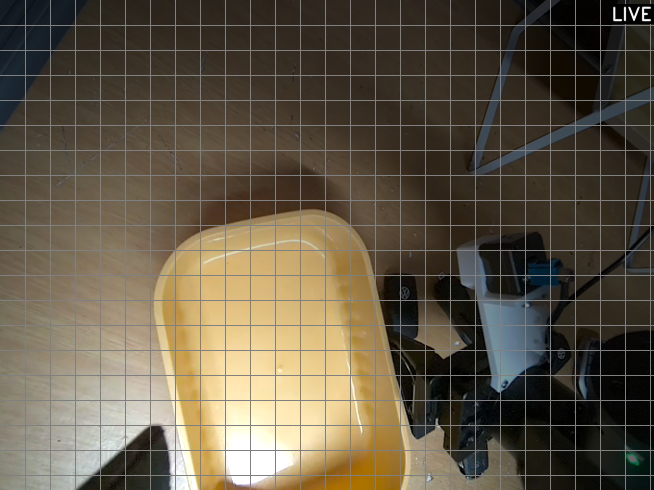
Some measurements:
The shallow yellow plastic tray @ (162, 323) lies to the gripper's left.
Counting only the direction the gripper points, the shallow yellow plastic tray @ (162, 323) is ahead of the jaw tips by 14 cm.
